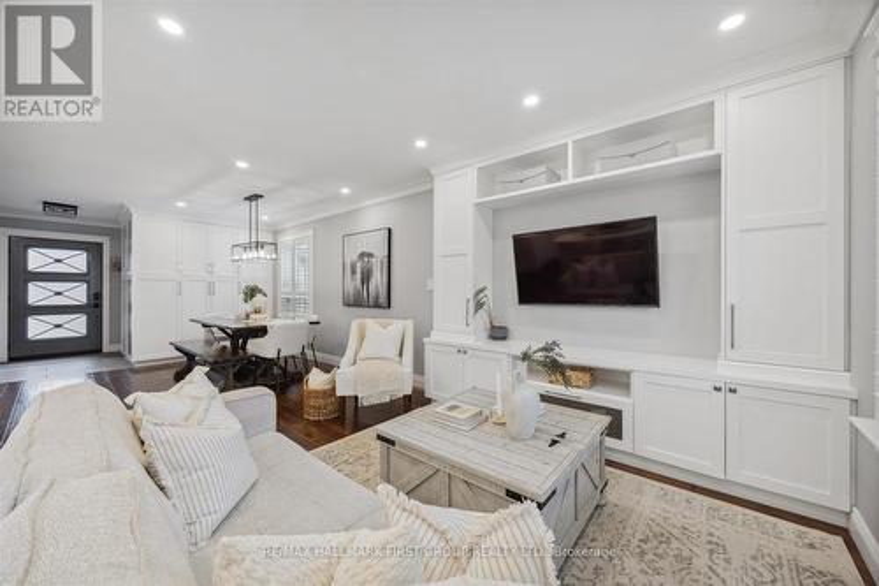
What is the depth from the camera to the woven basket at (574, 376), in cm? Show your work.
Edges: (548, 375), (594, 378)
True size across the line of sight ≈ 35.7 cm
Size in the image = sqrt((594 - 548)^2 + (378 - 375)^2) = 46 px
Focal length ≈ 350 px
Depth = focal length * true size / size in the image = 350 * 35.7 / 46 = 271.6 cm
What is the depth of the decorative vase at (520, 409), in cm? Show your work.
Edges: (519, 371), (524, 439)
True size across the line of sight ≈ 32.7 cm
Size in the image = sqrt((524 - 519)^2 + (439 - 371)^2) = 68 px
Depth = focal length * true size / size in the image = 350 * 32.7 / 68 = 168.3 cm
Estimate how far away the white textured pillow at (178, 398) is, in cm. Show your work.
Edges: (133, 423), (216, 387)
True size across the line of sight ≈ 34.0 cm
Size in the image = sqrt((216 - 133)^2 + (423 - 387)^2) = 90 px
Depth = focal length * true size / size in the image = 350 * 34.0 / 90 = 132.2 cm
